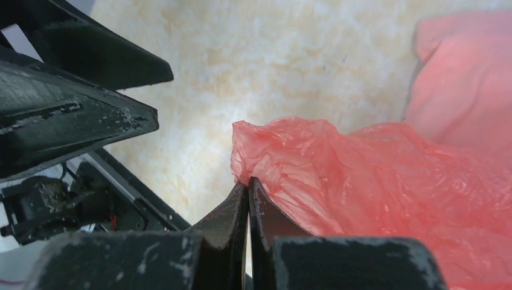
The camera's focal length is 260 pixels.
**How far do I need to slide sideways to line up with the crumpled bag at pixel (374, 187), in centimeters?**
11.7 cm to the right

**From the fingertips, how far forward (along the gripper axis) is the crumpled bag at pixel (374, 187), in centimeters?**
5.0 cm

